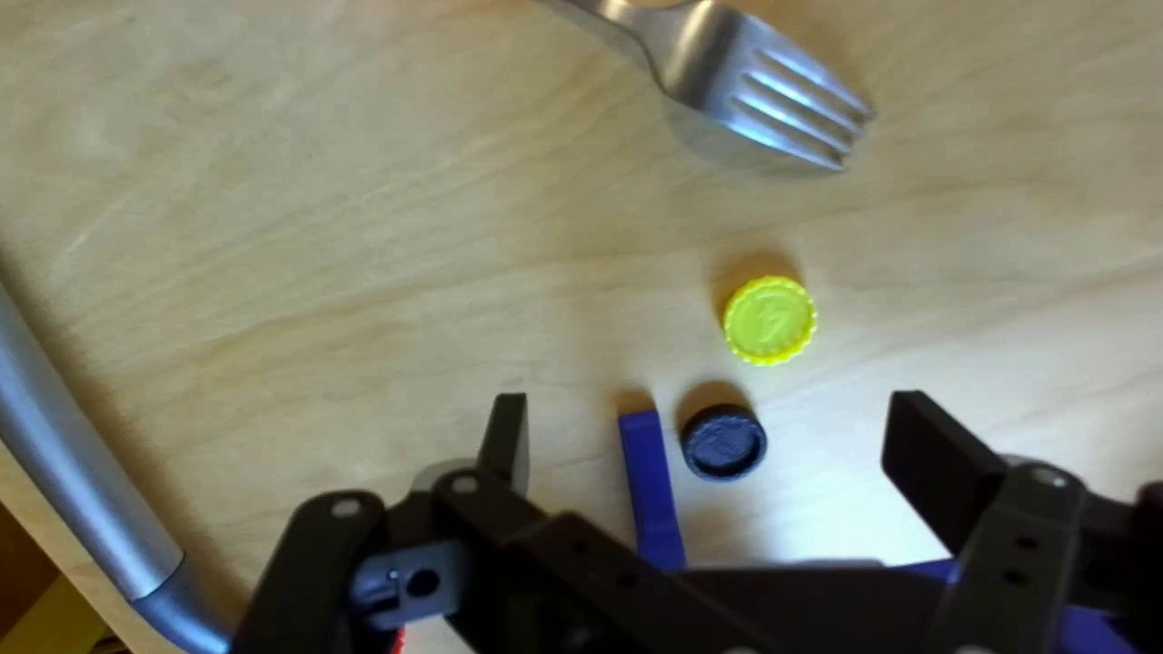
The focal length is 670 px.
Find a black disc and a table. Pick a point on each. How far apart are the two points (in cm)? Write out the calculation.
Black disc: pixel (724, 443), depth ≈ 24.6 cm
Table: pixel (362, 228), depth ≈ 21.1 cm
Offset across the image ≈ 14.2 cm
Depth offset = 24.6 - 21.1 = 3.5 cm
Straight-line distance = √(offset across the image² + depth offset²) = √(14.2² + 3.5²) = 14.6 cm
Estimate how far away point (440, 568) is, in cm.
11.4
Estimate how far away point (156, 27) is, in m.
0.185
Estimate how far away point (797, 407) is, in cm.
24.6
